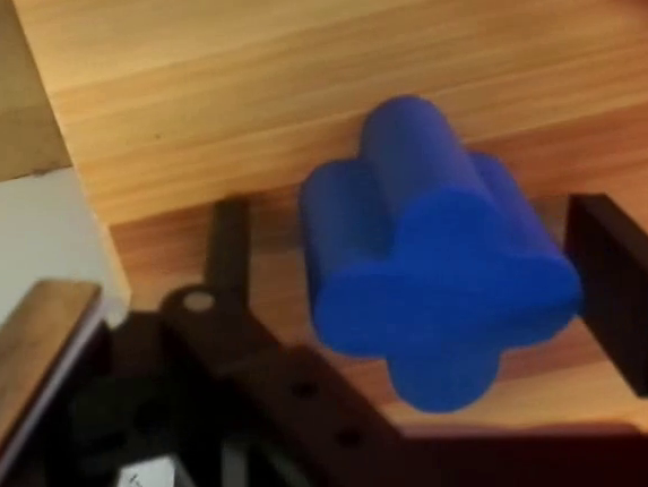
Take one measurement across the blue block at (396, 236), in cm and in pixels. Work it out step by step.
Physical size ≈ 4.6 cm
Endpoints: (334, 161), (499, 360)
Apparent size = √((499 - 334)² + (360 - 161)²) = 259 px
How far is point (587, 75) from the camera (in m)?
0.15
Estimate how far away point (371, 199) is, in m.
0.14
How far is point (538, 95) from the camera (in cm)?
15.6
